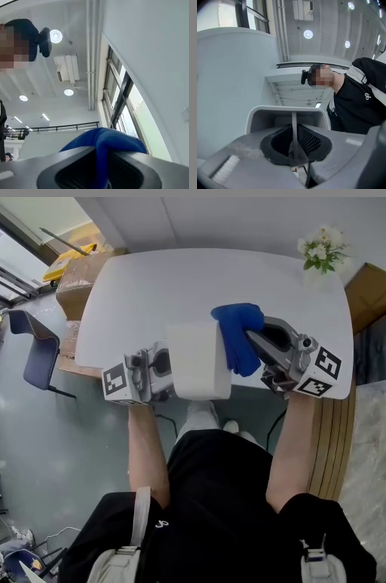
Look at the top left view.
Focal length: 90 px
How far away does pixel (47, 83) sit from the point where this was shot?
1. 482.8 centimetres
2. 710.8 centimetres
1.

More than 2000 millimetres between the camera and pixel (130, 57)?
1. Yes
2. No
2.

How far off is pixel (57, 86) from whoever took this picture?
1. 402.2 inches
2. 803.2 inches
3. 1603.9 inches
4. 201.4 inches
4.

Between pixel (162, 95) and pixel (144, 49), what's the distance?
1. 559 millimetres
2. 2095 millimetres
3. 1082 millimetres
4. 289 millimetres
1.

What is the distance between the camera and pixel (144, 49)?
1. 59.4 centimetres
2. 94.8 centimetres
2.

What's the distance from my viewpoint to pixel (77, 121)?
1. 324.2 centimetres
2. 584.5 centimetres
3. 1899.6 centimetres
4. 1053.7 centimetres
2.

